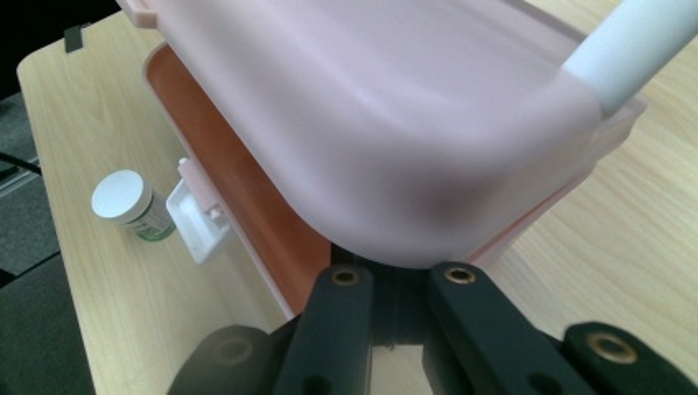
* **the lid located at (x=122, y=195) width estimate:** 3.8 centimetres.
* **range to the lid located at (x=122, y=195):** 26.7 centimetres.
